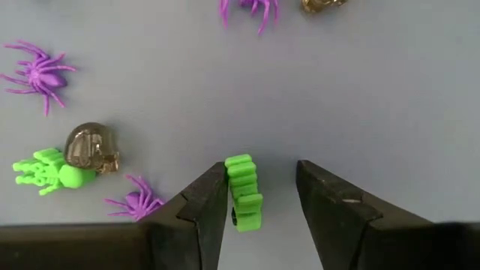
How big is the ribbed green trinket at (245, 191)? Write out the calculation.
True size ≈ 3.3 cm
Edges: (240, 154), (251, 230)
Size in pixels = sqrt((251 - 240)^2 + (230 - 154)^2) = 77 px
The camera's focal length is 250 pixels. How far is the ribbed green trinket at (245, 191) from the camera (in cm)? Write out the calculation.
Depth = focal length * true size / size in pixels = 250 * 3.3 / 77 = 10.7 cm
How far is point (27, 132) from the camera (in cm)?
11.5
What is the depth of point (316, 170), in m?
0.093
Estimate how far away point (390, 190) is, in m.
0.102
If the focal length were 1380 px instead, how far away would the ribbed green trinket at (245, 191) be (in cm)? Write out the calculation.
Depth = focal length * true size / size in pixels = 1380 * 3.3 / 77 = 59.1 cm
